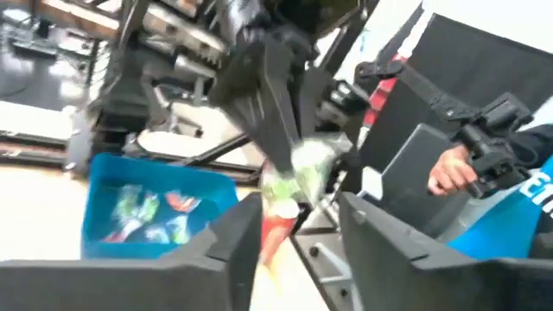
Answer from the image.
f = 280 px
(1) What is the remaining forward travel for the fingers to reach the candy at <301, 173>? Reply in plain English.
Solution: Along the tool axis, the candy at <301, 173> sits beyond the tool tip by 3.9 centimeters.
